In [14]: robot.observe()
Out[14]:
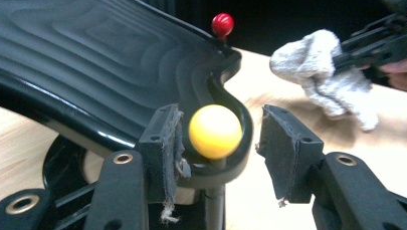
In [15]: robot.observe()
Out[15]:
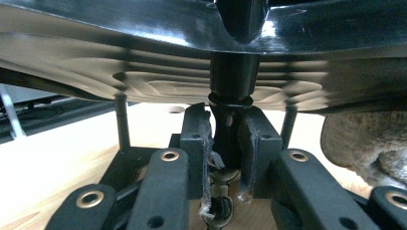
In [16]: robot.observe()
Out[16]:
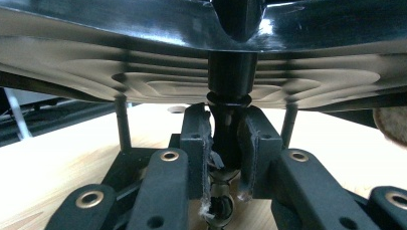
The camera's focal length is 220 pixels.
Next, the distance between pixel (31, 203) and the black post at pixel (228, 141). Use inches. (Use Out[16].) 11.5 inches
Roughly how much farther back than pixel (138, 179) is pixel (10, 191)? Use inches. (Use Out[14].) 7.6 inches
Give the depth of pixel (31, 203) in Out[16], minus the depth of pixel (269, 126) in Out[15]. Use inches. 6.8 inches
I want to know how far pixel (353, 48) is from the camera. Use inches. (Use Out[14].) 12.3 inches
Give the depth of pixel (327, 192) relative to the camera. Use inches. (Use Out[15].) 2.3 inches
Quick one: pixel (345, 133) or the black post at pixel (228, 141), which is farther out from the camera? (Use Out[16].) pixel (345, 133)
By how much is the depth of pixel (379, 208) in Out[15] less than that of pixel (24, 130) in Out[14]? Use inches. 11.5 inches
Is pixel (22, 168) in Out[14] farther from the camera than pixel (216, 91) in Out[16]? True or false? true
